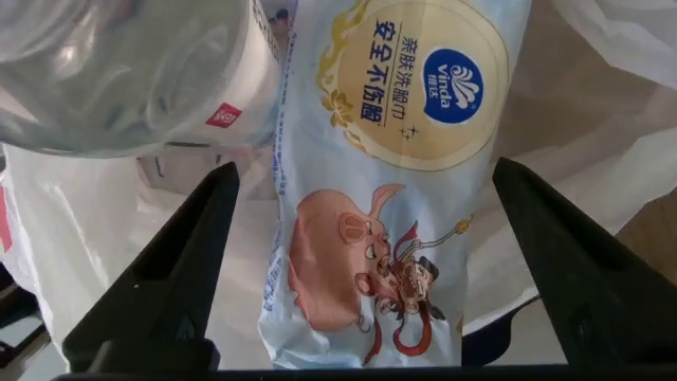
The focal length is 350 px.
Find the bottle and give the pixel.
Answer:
(127, 74)

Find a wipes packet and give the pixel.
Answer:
(401, 180)

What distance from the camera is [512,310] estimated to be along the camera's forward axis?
0.620 ft
